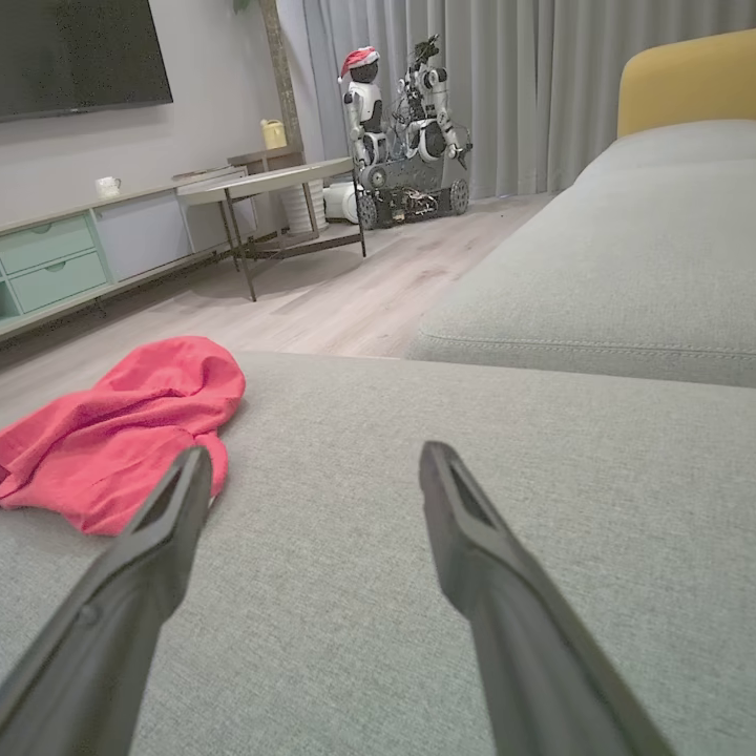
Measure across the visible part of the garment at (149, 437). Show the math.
Real size ≈ 17.7 cm
Edges: (35, 507), (245, 380)
Size in the image = √((245 - 35)² + (507 - 380)²) = 245 px
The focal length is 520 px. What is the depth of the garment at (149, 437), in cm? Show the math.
Depth = focal length · real size / size in the image = 520 · 17.7 / 245 = 37.6 cm
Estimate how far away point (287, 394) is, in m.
0.431
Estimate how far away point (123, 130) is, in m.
2.523
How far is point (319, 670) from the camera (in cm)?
20.0
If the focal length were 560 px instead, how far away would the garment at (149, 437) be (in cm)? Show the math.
Depth = focal length · real size / size in the image = 560 · 17.7 / 245 = 40.5 cm
